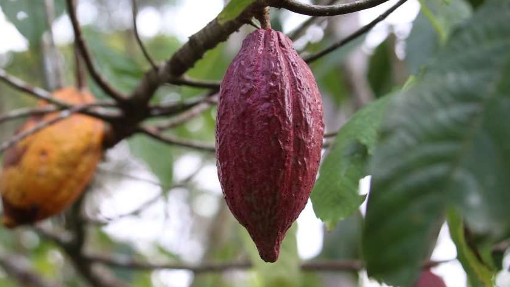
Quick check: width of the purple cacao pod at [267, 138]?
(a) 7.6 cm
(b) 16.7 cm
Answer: a
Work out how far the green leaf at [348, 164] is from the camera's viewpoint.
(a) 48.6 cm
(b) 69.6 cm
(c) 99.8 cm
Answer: b
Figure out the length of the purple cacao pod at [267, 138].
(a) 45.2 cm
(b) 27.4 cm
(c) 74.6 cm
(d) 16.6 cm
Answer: d
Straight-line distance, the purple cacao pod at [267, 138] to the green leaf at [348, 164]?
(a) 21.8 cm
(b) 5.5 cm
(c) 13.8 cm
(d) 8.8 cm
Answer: c
